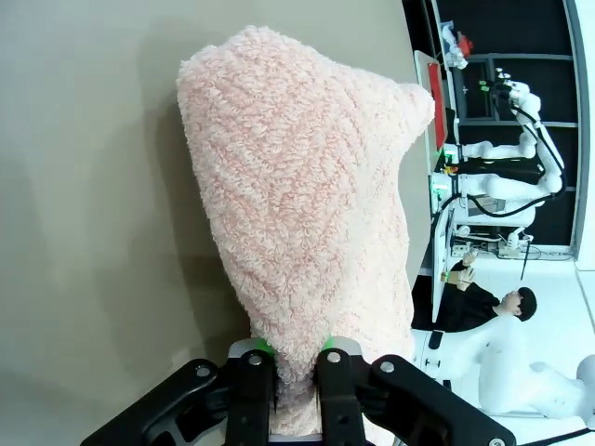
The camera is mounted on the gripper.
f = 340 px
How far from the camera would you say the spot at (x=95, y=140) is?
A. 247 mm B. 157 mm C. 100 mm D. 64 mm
C

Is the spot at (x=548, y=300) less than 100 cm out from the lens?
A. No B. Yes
A

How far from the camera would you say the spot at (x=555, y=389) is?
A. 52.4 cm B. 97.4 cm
A

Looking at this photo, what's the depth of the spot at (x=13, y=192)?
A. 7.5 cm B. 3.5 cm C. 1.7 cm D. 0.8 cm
A

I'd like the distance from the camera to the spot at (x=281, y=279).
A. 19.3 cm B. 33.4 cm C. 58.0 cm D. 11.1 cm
D

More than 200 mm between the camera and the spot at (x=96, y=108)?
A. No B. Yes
A

